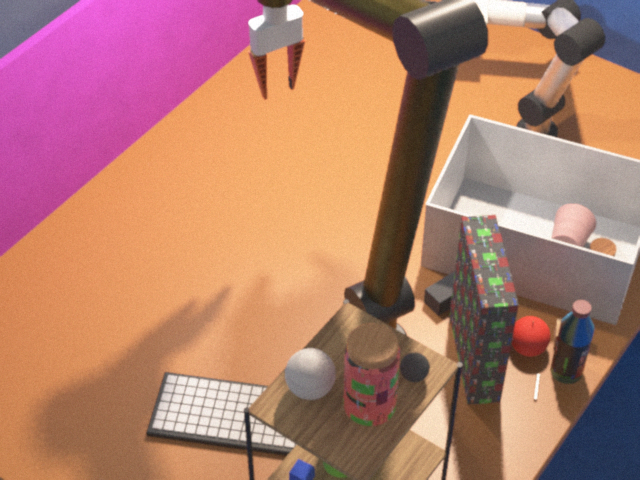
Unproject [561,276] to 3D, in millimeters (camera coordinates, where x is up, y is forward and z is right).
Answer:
(-66, 2256, 437)

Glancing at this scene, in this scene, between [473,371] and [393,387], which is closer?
[393,387]

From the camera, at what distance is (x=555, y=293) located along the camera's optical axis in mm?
2294

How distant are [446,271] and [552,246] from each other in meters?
0.24

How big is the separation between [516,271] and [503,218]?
200mm

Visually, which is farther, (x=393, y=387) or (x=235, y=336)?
(x=235, y=336)

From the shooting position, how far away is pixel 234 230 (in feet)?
8.04

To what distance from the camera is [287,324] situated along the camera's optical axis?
90.21 inches

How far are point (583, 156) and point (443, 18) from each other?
89.2cm

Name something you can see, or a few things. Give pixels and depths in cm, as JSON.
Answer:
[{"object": "bottle", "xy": [573, 344], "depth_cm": 211.8}, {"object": "ball", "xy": [414, 367], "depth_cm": 163.8}]

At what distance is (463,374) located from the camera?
2191 millimetres

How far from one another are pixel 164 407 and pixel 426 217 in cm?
58.5

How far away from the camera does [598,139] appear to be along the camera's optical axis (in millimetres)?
2624

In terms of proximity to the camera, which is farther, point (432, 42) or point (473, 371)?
point (473, 371)

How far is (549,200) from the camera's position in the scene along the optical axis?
2494 mm

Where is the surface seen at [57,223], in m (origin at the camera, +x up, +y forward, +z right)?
(0.033, 2.462, -0.518)

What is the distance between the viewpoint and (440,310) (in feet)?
7.53

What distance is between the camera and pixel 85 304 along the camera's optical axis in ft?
7.62
